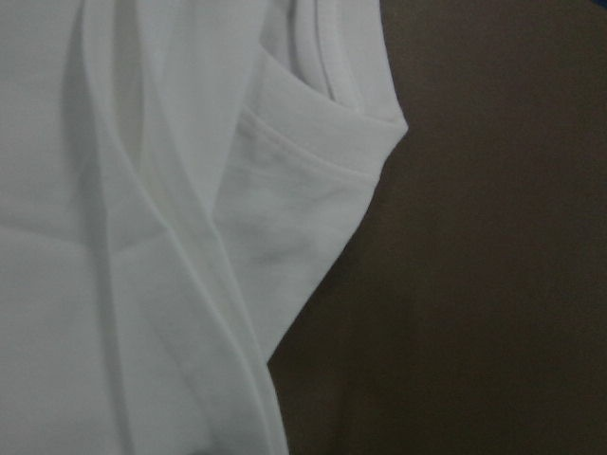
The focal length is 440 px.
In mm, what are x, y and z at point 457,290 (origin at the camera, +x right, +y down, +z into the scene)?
(63, 27, 181)

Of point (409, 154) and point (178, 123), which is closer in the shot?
point (178, 123)

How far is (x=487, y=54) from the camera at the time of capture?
187mm

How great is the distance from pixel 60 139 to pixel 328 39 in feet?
0.323

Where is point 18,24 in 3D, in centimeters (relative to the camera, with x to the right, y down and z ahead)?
(-8.7, -6.1, 13.2)

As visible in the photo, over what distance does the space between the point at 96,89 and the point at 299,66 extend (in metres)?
0.069

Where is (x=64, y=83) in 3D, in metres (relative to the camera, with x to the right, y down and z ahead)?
(-0.074, -0.044, 0.135)

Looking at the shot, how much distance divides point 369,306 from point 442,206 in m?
0.051

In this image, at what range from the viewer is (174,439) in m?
0.144

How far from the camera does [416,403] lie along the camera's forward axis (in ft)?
0.572

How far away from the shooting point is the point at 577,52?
20.2 cm

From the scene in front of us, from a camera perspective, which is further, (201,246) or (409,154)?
(409,154)

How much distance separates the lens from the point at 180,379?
0.144 meters

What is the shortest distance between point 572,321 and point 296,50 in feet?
0.555

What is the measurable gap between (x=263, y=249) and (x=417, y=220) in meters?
0.065

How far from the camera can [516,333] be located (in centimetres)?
19.0

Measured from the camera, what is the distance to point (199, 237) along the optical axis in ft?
0.480

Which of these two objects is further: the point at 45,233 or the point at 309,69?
the point at 309,69

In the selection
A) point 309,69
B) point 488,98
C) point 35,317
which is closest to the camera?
point 35,317

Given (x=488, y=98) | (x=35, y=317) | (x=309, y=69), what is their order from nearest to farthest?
(x=35, y=317) < (x=309, y=69) < (x=488, y=98)

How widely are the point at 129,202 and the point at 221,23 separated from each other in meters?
0.068

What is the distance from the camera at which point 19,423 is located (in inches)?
5.18

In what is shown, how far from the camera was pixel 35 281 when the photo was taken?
0.133m
